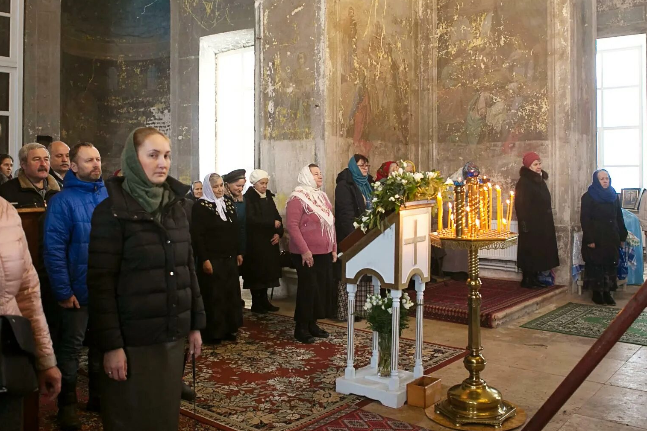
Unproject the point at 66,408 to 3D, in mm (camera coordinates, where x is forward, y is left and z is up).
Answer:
(4060, 1679, -1253)

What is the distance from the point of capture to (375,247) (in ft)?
15.4

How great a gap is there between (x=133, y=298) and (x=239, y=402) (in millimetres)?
2119

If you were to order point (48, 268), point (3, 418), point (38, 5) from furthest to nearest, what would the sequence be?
point (38, 5)
point (48, 268)
point (3, 418)

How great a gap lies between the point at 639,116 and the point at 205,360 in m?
11.3

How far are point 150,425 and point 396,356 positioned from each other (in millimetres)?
2280

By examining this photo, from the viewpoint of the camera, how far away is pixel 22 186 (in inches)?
181

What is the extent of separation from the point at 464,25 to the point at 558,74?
180cm

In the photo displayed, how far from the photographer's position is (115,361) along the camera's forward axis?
2.69 meters

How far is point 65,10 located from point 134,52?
1699 mm

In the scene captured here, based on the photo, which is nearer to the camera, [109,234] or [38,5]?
[109,234]

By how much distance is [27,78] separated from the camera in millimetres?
11538

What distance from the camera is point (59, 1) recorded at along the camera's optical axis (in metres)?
12.0

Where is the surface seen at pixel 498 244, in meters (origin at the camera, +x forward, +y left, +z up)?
(4.35, -1.21, -0.20)

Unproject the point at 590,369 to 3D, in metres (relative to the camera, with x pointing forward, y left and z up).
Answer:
(2.17, -0.91, -0.52)

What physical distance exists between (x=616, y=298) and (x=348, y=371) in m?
5.50

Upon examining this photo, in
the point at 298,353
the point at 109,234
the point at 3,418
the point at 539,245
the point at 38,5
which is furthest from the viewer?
the point at 38,5

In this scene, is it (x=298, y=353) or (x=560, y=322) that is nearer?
(x=298, y=353)

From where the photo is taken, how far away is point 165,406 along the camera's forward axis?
283 centimetres

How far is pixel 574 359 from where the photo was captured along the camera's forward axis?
575 cm

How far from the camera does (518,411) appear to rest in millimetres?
4472

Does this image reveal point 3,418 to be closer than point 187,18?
Yes

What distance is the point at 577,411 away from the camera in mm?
4526
